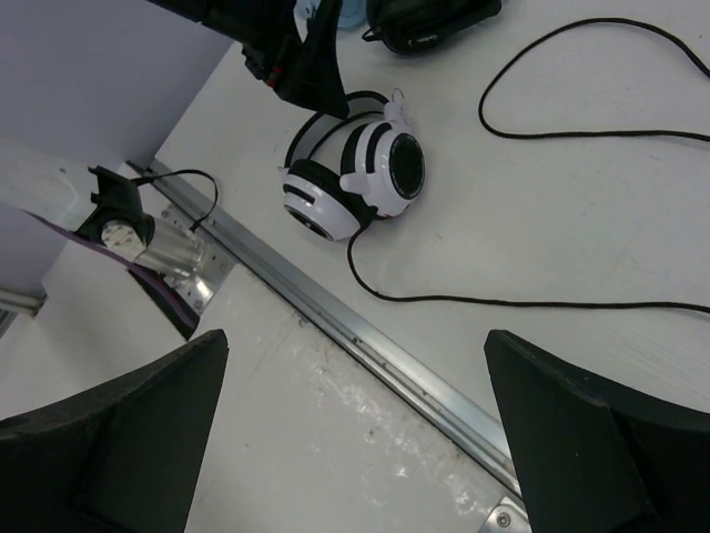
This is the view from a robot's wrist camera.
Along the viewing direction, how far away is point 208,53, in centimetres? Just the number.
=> 78.1
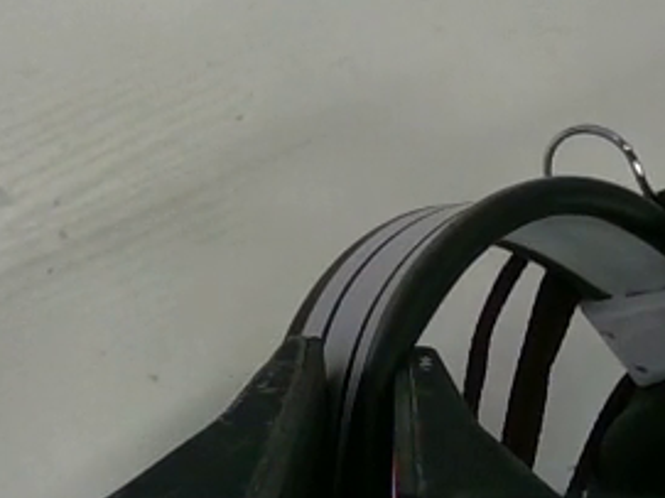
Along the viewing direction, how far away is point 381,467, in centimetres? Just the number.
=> 12.5
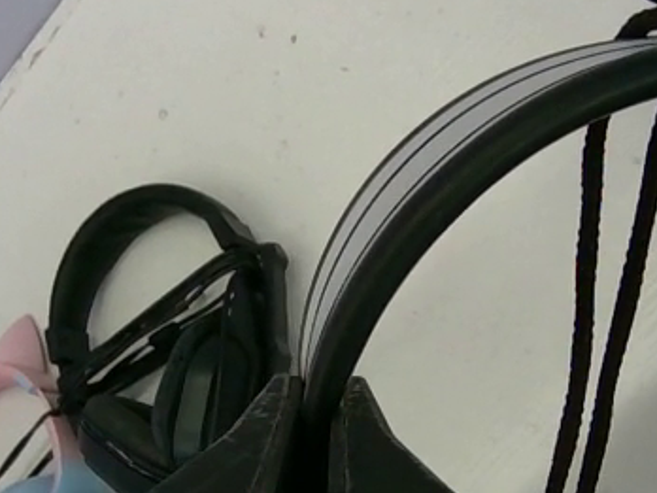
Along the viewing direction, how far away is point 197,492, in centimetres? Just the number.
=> 8.6
